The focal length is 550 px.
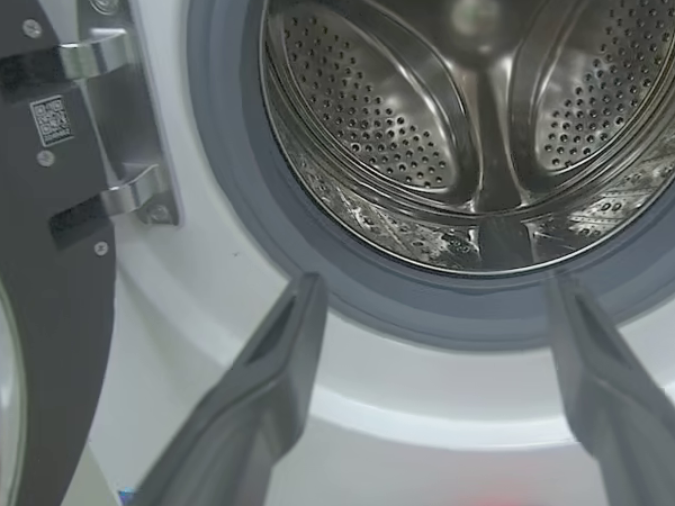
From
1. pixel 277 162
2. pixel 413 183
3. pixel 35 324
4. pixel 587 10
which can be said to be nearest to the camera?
pixel 35 324

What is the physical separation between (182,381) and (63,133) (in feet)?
0.671

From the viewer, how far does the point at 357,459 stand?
44.4 cm

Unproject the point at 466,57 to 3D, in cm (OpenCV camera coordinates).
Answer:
(15.2, -23.4, 65.0)

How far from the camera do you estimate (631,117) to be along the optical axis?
65.0cm

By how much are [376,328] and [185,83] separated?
0.196 m

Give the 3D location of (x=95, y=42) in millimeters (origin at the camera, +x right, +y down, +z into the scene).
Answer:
(-119, -105, 302)

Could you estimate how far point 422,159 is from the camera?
0.734 metres

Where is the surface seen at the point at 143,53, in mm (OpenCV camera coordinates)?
(-103, -108, 325)

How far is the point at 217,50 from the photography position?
0.318 m

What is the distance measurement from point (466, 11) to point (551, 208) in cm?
26.9

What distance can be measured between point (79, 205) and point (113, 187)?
26 millimetres

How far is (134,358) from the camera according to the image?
426 mm

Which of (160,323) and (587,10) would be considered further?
(587,10)

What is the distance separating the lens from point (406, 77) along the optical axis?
677 millimetres

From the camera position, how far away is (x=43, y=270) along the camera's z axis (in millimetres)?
302

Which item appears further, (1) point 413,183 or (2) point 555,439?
(1) point 413,183

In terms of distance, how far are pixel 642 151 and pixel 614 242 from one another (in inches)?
12.36

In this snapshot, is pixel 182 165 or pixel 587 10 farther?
pixel 587 10

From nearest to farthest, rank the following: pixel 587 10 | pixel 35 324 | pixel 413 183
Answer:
pixel 35 324, pixel 587 10, pixel 413 183

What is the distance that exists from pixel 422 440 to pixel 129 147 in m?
0.285

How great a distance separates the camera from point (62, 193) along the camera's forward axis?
301 mm

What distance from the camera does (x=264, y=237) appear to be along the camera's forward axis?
37.7 centimetres
